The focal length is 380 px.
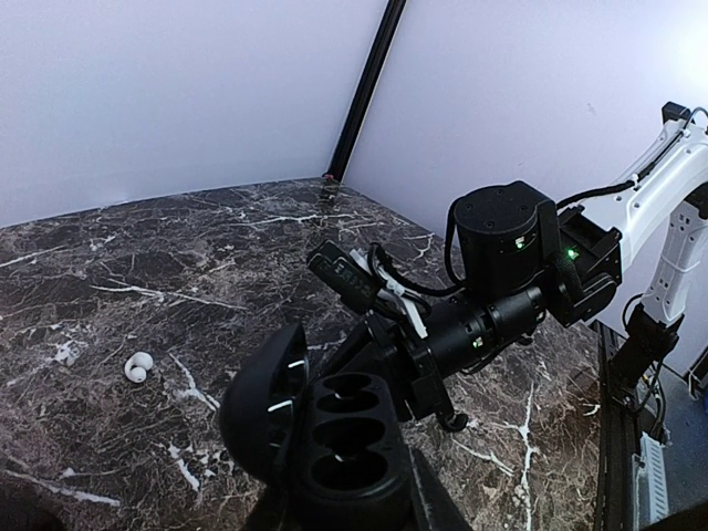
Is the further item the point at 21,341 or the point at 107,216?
the point at 107,216

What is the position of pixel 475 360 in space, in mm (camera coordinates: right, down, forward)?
(100, 71, 273)

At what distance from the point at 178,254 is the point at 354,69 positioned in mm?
630

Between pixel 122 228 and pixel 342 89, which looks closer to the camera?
pixel 122 228

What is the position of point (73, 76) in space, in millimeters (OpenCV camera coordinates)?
(-341, -239, 351)

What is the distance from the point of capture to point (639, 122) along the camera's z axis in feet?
1.84

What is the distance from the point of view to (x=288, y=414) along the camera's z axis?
0.08m

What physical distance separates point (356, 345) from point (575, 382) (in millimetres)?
383

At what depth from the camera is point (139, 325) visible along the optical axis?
31.4cm

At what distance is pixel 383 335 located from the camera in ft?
0.90

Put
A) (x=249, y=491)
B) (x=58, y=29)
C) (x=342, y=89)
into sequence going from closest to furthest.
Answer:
(x=249, y=491)
(x=58, y=29)
(x=342, y=89)

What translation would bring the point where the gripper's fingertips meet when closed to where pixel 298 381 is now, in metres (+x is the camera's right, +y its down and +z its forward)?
(-0.014, -0.025, 0.000)

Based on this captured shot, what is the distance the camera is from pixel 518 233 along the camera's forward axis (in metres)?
0.22

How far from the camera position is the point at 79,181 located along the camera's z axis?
436 mm

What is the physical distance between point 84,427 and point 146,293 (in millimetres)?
168

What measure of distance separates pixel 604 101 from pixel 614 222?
0.53 m

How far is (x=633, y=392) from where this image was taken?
46.5 cm

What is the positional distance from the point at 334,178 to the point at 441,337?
0.76 metres

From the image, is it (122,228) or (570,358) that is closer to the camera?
(122,228)

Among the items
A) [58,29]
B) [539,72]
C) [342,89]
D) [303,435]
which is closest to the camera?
[303,435]

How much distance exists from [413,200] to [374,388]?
2.704ft

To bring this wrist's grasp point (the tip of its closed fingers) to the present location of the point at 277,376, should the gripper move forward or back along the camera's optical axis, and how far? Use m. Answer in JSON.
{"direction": "back", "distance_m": 0.017}

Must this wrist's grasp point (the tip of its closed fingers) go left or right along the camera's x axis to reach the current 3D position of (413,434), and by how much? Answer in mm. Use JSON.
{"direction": "right", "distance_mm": 59}

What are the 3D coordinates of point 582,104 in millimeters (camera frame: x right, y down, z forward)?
(484, -331, 619)

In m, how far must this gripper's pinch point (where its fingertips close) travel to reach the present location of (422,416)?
0.18

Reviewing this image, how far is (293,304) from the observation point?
0.42m

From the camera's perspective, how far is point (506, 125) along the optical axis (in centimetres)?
72.1
